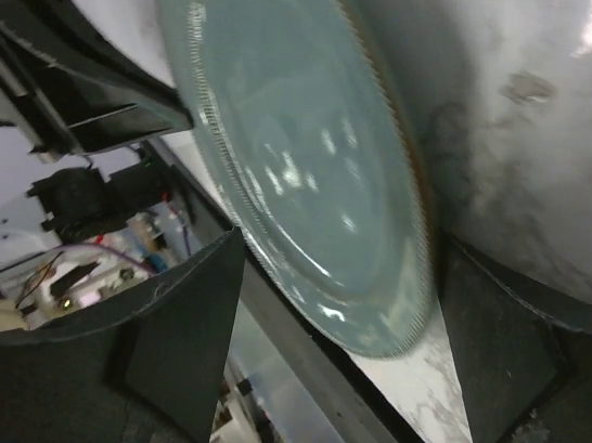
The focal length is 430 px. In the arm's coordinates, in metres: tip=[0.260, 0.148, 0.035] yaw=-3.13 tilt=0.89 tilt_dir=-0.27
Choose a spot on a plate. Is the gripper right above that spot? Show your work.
Plate: pixel (309, 158)
Going straight down, the gripper lands at: (384, 216)
Offset right in the picture ≈ -0.050 m
Offset up in the picture ≈ 0.001 m
Picture right, in the arm's axes = (cos(yaw), sin(yaw)) = (cos(-3.13), sin(-3.13)) = (-1.000, -0.012)
Picture up, in the arm's axes = (-sin(yaw), cos(yaw)) = (0.012, -1.000)
Move = offset right × picture right + offset up × picture up = -0.050 × (-1.000, -0.012) + 0.001 × (0.012, -1.000) = (0.050, 0.000) m
New position = tip + move = (0.260, 0.148) + (0.050, 0.000) = (0.310, 0.148) m
Length of the move = √(0.050² + 0.000²) = 0.050 m
Lined up (within 0.02 m)? 0.050 ≥ 0.02, so no
